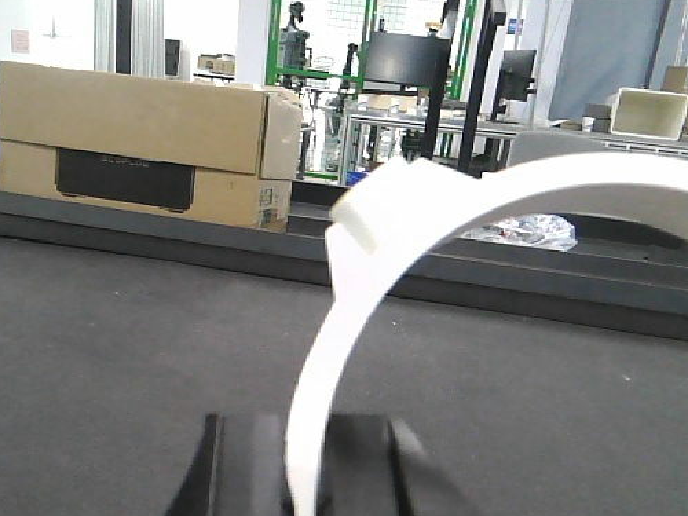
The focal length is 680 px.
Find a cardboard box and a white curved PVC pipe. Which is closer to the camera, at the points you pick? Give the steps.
Cardboard box: pixel (175, 149), depth: about 111.3 cm
White curved PVC pipe: pixel (407, 208), depth: about 11.4 cm
Comparison: 11.4 < 111.3
Closer: white curved PVC pipe
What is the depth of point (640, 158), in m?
0.108
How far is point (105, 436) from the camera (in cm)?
64.5
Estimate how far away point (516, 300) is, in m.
1.036
